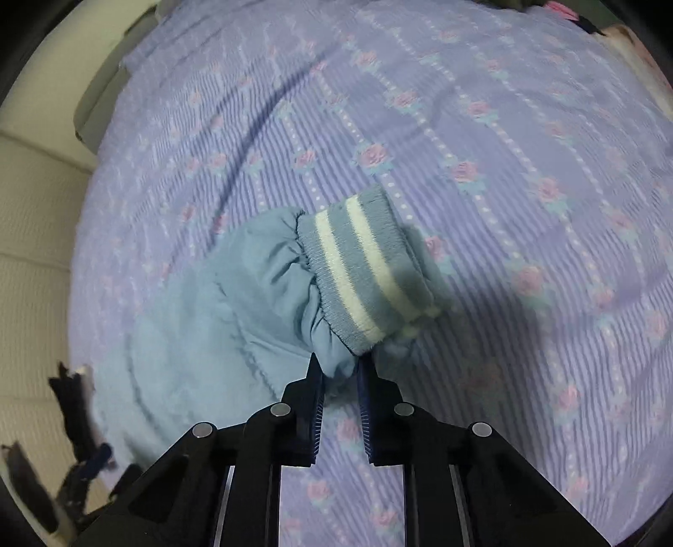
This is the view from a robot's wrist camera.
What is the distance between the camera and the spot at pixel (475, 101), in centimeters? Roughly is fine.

14 cm

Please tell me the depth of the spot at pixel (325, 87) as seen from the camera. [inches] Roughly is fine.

8 in

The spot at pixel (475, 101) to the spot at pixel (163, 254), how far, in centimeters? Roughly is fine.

34 cm

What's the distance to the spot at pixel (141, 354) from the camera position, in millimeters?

165 mm

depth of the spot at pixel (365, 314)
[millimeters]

101 mm

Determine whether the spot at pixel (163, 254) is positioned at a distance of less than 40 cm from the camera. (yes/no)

yes

